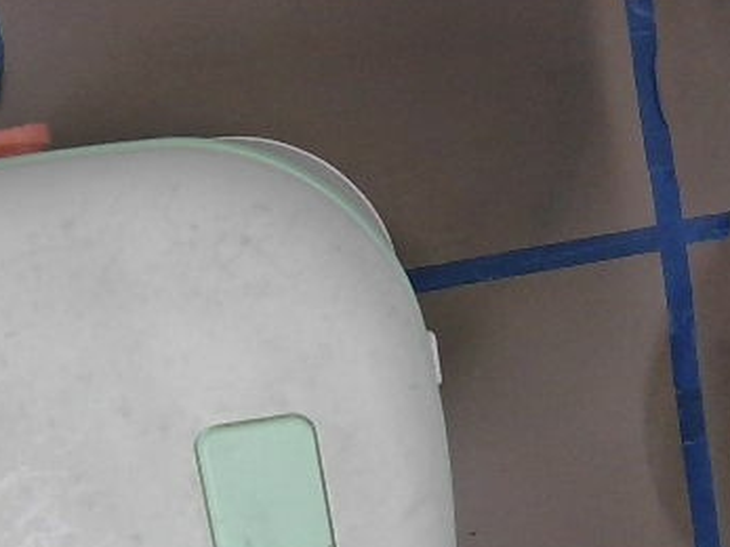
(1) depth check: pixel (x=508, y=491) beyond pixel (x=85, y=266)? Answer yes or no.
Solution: Yes
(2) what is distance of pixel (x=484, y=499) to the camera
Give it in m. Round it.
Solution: 0.41 meters
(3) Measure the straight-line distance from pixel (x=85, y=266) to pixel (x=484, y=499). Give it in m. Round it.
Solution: 0.25 meters
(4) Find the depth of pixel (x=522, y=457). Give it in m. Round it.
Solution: 0.40 meters
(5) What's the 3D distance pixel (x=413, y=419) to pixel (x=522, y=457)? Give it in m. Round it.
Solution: 0.20 meters
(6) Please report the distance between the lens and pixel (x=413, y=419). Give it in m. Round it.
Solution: 0.21 meters
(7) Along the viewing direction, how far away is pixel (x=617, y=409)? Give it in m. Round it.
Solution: 0.40 meters
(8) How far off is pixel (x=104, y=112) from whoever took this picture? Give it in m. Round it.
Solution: 0.38 meters
